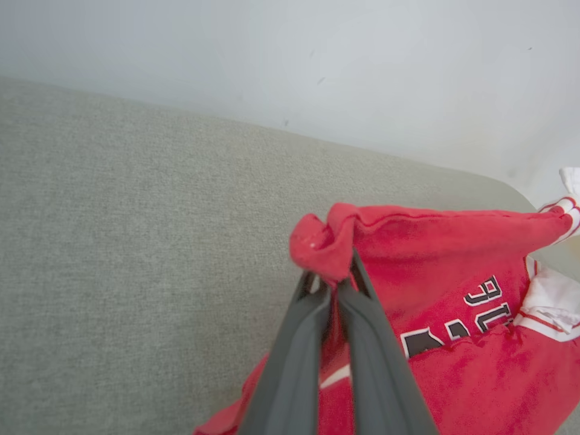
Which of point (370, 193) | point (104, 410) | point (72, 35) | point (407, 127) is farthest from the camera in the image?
point (407, 127)

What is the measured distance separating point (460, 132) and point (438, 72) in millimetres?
206

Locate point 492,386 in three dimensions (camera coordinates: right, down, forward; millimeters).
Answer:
(143, 121, 194)

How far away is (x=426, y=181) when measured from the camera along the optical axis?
0.39 metres

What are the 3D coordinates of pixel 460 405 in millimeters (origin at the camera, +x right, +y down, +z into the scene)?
(108, 121, 177)

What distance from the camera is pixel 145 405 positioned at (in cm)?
14.2

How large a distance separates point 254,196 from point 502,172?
3.050 ft

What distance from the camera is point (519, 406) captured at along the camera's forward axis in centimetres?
19.0

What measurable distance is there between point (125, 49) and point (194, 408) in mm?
444

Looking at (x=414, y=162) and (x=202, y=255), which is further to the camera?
(x=414, y=162)

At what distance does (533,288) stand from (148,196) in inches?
14.62

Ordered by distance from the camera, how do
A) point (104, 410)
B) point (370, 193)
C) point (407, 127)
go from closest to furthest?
1. point (104, 410)
2. point (370, 193)
3. point (407, 127)

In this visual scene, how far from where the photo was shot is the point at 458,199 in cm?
38.3

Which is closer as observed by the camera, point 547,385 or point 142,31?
point 547,385

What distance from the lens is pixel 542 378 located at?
0.21m

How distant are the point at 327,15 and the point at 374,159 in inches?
9.10

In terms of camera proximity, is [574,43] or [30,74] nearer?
[30,74]

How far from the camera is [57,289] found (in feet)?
0.53

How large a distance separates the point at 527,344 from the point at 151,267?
298 millimetres

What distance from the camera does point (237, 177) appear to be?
0.26 meters

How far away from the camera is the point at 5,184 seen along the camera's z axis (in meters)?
0.19

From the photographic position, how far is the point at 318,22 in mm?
422

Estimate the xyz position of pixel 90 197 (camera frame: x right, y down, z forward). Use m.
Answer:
(-0.126, -0.013, 0.203)
